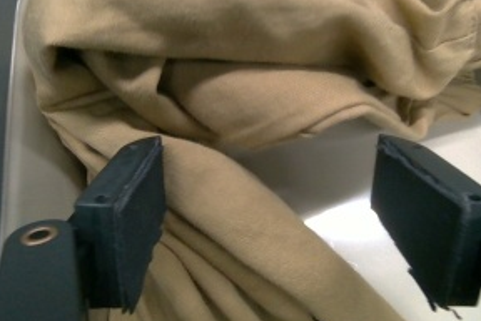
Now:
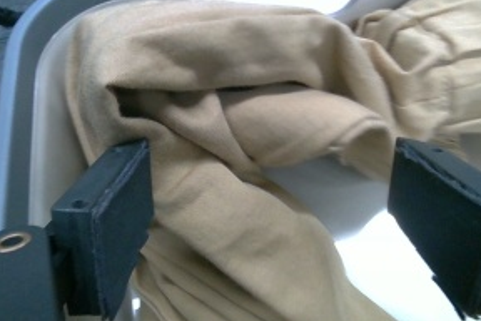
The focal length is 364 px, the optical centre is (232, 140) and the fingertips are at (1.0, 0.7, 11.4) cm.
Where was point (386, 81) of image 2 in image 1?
[410, 26]
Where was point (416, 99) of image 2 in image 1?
[444, 40]
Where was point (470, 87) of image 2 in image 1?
out of view
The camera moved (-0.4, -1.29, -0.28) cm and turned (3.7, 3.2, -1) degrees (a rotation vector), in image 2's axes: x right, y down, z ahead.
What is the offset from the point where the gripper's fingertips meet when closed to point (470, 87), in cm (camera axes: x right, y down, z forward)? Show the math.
Match in image 1: out of view, so can't triangulate
Depth by eye ≈ 13.6 cm
Right of the camera = (x − centre x) × depth / focal length = (470 − 232) × 13.6 / 364 = 8.9 cm
Down from the camera = (y − centre y) × depth / focal length = (87 − 140) × 13.6 / 364 = -2.0 cm
From the fingertips = (right, down, depth) − fingertips = (8.9, -2.0, 13.6) − (1.0, 0.7, 11.4) = (7.9, -2.7, 2.2) cm
Would closing now pinch that exact spot? no
